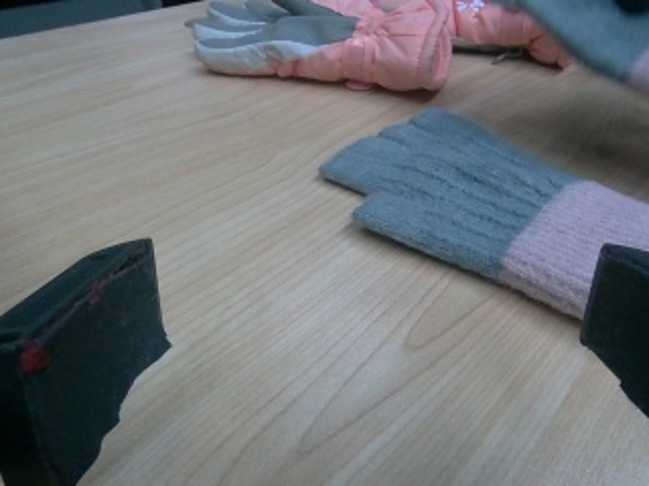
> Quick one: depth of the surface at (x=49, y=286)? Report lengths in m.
0.071 m
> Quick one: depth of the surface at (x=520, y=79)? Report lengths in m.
0.339 m
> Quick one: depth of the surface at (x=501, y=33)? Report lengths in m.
0.357 m
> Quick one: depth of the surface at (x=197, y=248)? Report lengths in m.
0.189 m
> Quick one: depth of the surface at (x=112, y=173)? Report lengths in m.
0.234 m
